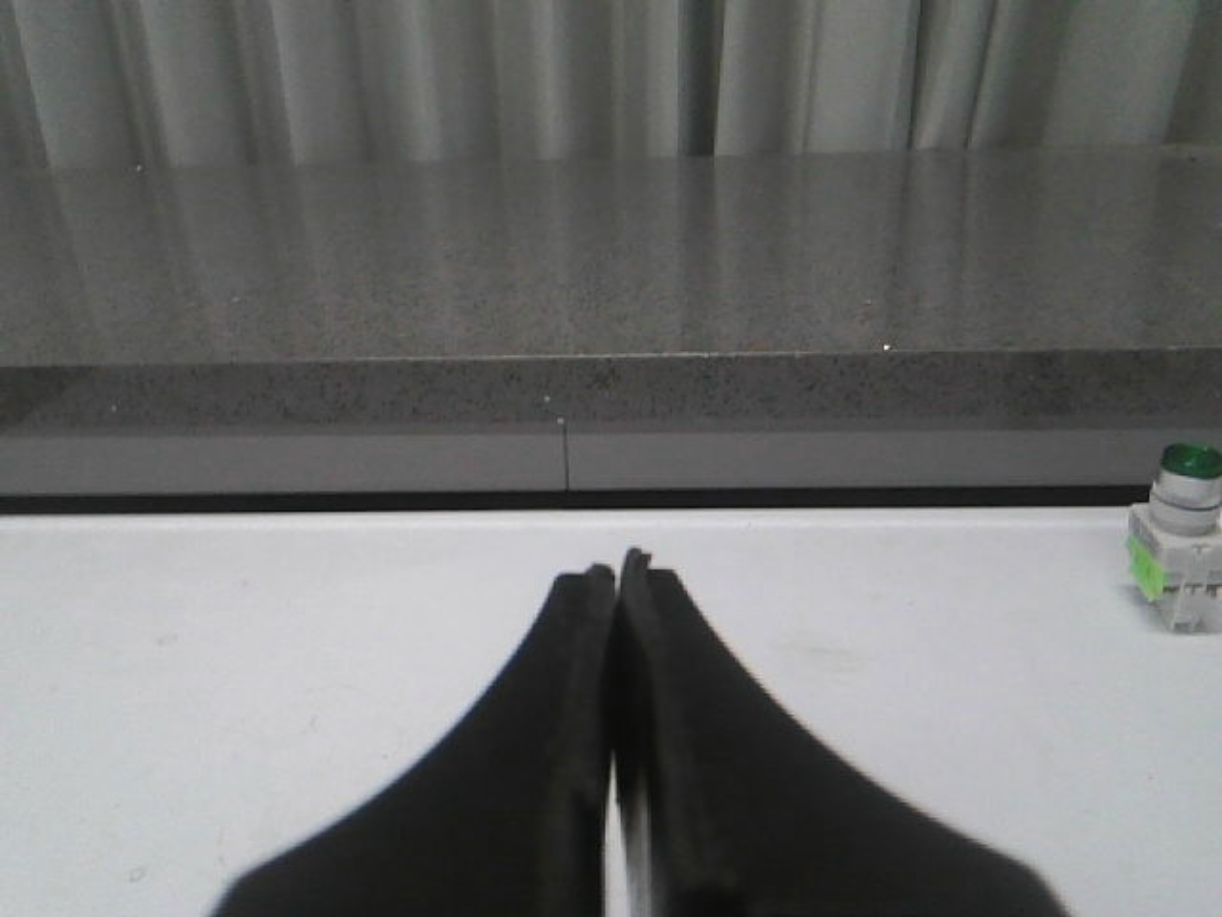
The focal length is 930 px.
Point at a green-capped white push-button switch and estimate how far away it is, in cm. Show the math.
Pixel: (1184, 537)
Endpoints: (1175, 446), (1175, 629)
Span in the image = 629 - 446 = 183 px
Real span ~ 8.4 cm
Distance from the camera = focal length * real span / span in the image = 930 * 8.4 / 183 = 42.7 cm
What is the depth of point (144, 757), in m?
0.383
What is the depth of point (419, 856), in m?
0.061
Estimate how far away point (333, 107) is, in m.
1.092
